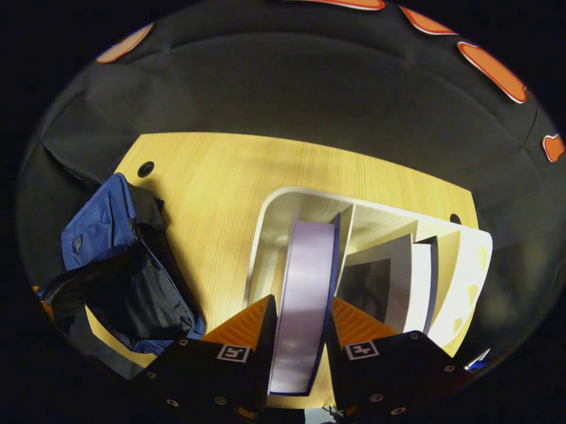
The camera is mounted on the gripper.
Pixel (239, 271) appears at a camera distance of 31.5 centimeters.
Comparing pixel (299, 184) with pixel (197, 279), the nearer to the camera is pixel (197, 279).
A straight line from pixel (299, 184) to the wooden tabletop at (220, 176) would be 17.2 centimeters long.
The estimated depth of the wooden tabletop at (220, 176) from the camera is 39.2 centimeters.
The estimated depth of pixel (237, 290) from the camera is 30.0 centimeters.
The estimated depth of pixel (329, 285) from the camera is 12.4 centimeters.
